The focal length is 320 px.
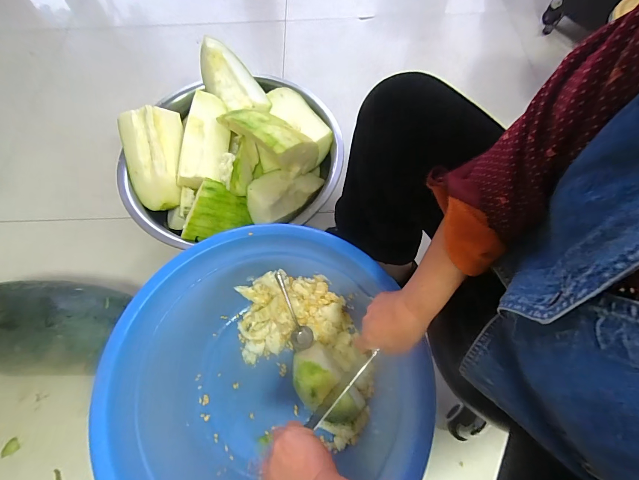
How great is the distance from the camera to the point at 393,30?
1.131 m

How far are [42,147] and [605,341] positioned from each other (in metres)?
1.313

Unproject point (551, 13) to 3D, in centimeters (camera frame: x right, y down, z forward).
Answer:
(75.6, -73.7, 105.5)

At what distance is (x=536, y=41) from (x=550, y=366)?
1.252 m

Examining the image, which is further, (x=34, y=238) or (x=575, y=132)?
(x=34, y=238)

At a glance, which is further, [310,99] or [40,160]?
[40,160]

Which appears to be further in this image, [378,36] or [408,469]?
[378,36]

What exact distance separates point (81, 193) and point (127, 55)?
1.857ft

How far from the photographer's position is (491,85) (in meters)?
1.096

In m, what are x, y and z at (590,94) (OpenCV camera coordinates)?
(0.191, -0.102, 0.228)

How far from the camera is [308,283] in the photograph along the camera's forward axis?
25.85 inches

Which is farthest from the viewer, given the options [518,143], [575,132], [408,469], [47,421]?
[47,421]

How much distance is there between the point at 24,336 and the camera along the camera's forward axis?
0.523m

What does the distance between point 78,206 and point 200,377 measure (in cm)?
59.5

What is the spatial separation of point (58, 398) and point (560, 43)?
1.671 m

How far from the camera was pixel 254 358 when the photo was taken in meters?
0.666

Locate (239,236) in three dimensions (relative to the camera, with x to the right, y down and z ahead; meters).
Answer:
(-0.142, -0.006, 0.571)

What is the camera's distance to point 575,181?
23.1 cm

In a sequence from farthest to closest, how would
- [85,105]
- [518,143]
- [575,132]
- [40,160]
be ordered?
[85,105], [40,160], [518,143], [575,132]

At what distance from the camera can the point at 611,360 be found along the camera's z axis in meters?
0.189

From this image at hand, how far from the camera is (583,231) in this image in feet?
0.730

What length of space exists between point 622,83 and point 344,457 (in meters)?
0.630

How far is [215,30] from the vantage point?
3.700 feet
